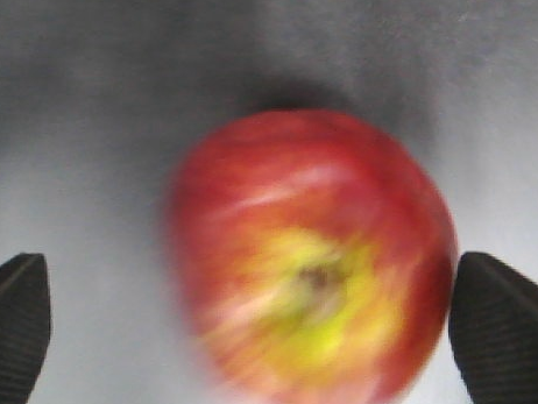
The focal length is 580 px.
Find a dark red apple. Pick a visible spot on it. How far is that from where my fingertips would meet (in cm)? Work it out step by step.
Where the fingertips would meet: at (254, 297), depth ≈ 12.0 cm
Dark red apple: at (313, 240), depth ≈ 11.6 cm
Ahead = object depth − fingertip depth = 11.6 − 12.0 = -0.4 cm
Right of the fingertips ≈ 1.2 cm
Down from the fingertips ≈ -1.2 cm
Distance = √(ahead² + right² + down²) = √((-0.4)² + 1.2² + (-1.2)²) = 1.7 cm
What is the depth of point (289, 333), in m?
0.120
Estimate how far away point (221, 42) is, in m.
0.172
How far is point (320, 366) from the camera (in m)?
0.119
